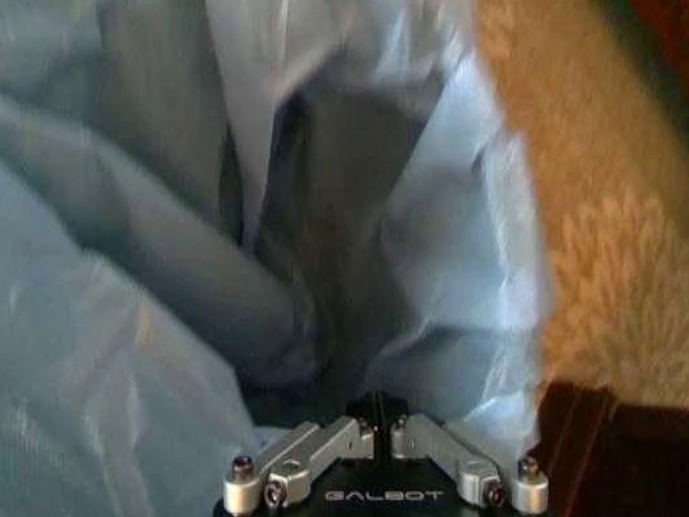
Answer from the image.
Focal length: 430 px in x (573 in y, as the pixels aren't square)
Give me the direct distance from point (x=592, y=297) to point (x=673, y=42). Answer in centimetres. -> 24.8 cm
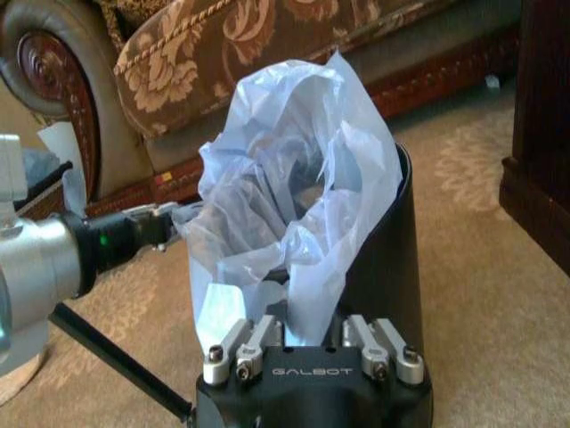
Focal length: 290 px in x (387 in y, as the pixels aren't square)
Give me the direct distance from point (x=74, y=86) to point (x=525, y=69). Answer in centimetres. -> 104.8 cm
